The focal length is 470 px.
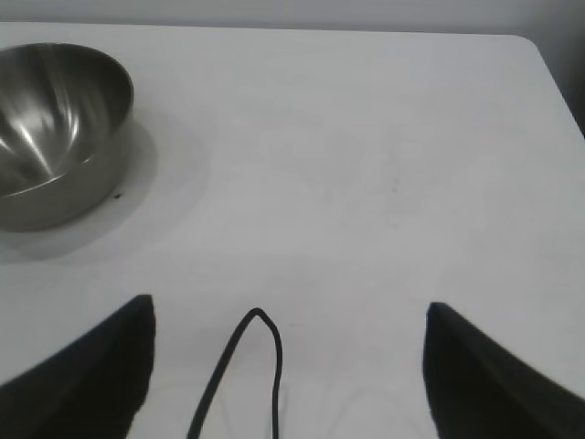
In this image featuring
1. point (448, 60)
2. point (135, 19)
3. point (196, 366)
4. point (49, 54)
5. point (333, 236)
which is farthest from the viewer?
point (135, 19)

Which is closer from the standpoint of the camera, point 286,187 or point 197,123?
point 286,187

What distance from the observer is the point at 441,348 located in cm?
11.1

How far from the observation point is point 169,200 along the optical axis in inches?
17.25

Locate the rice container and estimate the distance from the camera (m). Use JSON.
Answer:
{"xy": [54, 128], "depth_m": 0.483}

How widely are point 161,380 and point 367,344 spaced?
0.478 feet

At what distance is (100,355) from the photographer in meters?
0.088

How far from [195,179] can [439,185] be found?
234 millimetres

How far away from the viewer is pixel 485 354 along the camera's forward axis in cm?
9.6

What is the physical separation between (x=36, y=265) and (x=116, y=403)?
0.345 m

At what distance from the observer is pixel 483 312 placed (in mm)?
352

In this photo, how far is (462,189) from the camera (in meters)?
0.438

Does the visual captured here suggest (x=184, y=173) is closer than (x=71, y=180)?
No

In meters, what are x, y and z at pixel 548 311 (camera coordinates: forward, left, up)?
(0.352, -0.188, -0.076)

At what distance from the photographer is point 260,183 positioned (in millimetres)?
451

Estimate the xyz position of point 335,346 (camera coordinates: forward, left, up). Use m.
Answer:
(0.336, -0.029, -0.098)

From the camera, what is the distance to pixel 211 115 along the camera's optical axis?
0.524m
